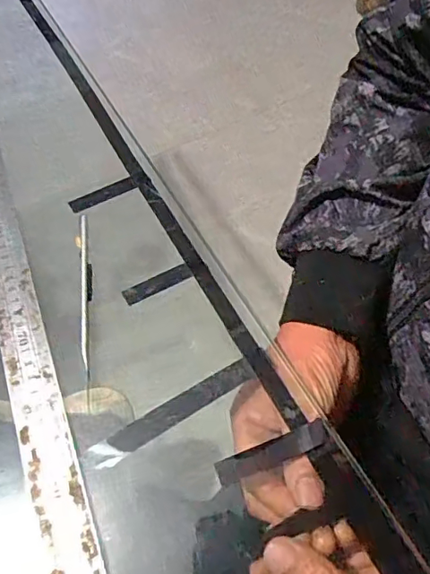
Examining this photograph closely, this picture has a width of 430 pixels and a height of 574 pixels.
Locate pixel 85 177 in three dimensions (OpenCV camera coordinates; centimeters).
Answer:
(-32.9, -28.1, 130.9)

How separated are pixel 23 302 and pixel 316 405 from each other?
0.211 metres

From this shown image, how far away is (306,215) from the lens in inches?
16.07

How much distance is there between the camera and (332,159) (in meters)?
0.411

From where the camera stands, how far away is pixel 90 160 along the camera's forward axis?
1.269 m

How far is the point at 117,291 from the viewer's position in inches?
46.32

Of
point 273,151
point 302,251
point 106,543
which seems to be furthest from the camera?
point 273,151

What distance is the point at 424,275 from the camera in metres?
0.317

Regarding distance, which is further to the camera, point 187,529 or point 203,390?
point 203,390

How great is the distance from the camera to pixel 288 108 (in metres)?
1.503

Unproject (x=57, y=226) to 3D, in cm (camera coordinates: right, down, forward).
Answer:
(-39.5, -15.6, 131.6)

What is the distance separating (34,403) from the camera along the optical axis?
1.100ft

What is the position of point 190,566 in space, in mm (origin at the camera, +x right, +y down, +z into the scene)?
(-13, 149, 296)

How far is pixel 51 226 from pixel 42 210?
5.3 centimetres

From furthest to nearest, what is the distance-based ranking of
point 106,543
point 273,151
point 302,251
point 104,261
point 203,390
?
point 273,151, point 104,261, point 302,251, point 203,390, point 106,543

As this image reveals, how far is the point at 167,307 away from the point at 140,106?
0.657 metres

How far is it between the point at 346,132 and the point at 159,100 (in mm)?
1214

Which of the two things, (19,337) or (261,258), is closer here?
(19,337)

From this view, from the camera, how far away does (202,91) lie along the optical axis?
1551 millimetres

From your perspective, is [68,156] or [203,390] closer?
[203,390]

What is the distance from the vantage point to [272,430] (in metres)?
0.353

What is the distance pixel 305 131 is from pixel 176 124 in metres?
0.384

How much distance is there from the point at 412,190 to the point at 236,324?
0.566 ft
